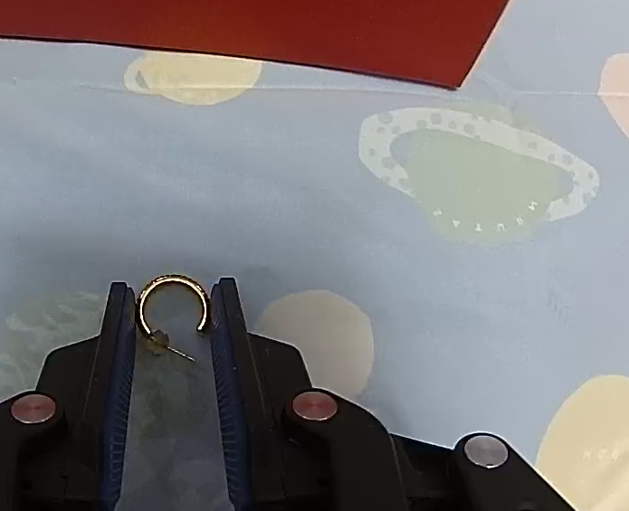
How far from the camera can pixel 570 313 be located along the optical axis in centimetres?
14.3

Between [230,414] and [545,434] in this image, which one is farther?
[545,434]

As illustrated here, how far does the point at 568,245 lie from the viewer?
0.148m

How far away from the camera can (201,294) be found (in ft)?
0.425

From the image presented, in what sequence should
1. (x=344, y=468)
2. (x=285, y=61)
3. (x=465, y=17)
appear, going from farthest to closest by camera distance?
(x=285, y=61) → (x=465, y=17) → (x=344, y=468)

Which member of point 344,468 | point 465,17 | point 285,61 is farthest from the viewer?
point 285,61

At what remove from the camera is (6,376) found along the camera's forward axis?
120 mm

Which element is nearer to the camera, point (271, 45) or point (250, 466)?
point (250, 466)

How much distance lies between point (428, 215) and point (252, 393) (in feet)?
0.257

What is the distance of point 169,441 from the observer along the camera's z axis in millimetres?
122

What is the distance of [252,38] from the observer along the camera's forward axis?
144mm

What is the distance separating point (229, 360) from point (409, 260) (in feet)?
0.204

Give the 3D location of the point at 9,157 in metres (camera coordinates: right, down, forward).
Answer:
(-0.083, -0.026, 0.136)

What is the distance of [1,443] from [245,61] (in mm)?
123

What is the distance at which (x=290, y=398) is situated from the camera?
84mm

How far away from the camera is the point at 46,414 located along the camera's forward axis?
7.1 centimetres

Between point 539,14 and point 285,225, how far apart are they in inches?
4.73

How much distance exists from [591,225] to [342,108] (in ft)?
0.268

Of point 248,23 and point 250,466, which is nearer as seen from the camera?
point 250,466

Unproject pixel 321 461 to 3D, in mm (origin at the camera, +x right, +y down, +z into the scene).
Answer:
(2, 29, 76)

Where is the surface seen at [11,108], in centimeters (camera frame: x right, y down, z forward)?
(-8.7, -4.2, 14.1)

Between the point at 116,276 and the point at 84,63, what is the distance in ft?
0.217

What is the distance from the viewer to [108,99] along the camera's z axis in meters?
0.145
